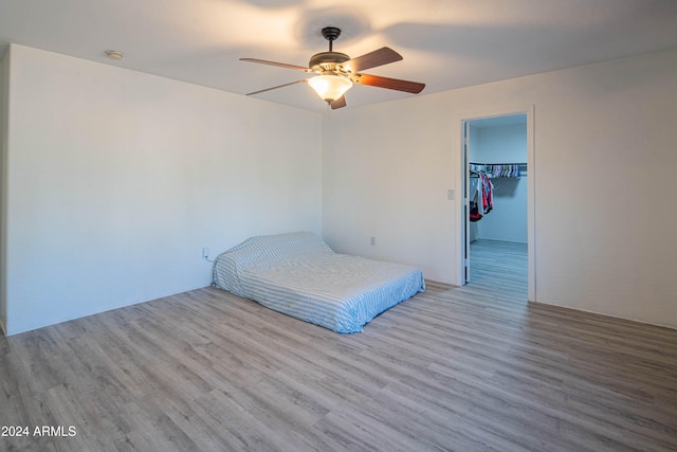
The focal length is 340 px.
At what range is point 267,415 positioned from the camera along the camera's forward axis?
6.42 feet

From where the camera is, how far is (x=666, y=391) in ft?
7.06

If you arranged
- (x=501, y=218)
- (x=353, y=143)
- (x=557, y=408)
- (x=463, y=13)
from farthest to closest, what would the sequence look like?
(x=501, y=218), (x=353, y=143), (x=463, y=13), (x=557, y=408)

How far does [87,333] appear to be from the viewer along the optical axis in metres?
3.03

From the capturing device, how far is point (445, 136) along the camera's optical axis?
14.3ft

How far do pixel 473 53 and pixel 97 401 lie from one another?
3844 mm

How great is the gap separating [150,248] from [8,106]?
1726 millimetres

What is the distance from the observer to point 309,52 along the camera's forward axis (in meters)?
3.04

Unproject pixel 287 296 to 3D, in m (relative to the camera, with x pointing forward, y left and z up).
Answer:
(3.47, 0.52, -0.72)

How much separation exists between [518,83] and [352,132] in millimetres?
2360

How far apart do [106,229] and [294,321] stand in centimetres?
216

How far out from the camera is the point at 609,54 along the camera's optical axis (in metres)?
3.08

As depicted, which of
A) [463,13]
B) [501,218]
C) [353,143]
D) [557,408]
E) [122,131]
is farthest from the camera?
[501,218]

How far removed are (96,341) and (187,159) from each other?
7.09 ft

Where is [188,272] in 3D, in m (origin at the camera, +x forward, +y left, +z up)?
(4.23, 1.85, -0.57)

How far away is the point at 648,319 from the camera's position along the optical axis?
3203mm

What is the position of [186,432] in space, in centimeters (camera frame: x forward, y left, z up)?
(182, 81, -109)

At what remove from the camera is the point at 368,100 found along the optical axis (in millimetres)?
4793

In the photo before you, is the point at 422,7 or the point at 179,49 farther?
the point at 179,49

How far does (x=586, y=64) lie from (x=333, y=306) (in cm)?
336

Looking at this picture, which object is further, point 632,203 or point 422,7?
point 632,203

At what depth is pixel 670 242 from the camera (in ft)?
10.1

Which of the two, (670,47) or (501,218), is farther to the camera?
(501,218)
